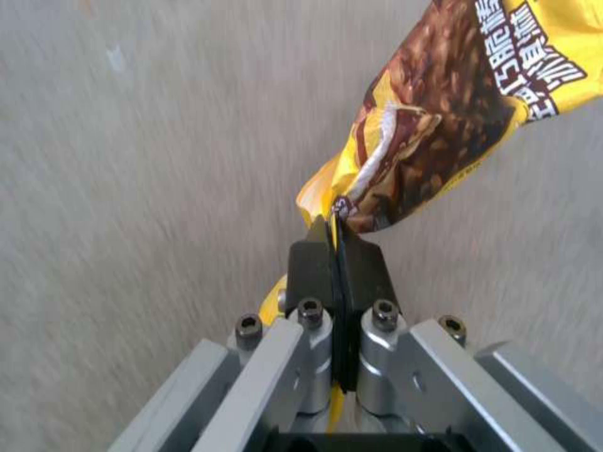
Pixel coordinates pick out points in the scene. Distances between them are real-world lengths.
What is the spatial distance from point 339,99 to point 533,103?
0.465 feet

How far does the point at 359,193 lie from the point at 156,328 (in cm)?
11.4

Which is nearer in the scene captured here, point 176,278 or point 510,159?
point 176,278

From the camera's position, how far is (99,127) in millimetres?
212

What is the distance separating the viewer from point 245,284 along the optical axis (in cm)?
17.3

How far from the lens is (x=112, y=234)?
0.179 metres

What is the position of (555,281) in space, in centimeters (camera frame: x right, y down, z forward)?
(17.1, 2.8, 20.5)

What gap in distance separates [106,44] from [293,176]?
0.591 feet

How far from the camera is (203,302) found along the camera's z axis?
0.546 ft

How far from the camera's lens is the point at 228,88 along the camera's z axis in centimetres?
23.5

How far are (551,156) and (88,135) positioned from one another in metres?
0.327

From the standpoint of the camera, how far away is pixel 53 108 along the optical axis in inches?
8.54

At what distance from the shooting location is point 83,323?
0.517ft

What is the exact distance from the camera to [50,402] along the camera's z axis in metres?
0.142

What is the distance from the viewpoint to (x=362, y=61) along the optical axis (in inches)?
10.18

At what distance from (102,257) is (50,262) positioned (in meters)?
0.027

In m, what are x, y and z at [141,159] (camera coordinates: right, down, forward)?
(-0.105, -0.032, 0.202)

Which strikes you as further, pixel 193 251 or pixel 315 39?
pixel 315 39

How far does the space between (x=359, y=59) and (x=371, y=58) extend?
1.1 centimetres

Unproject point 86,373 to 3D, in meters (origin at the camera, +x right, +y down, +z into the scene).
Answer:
(-0.104, 0.054, 0.148)

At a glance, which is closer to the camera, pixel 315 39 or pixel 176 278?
pixel 176 278
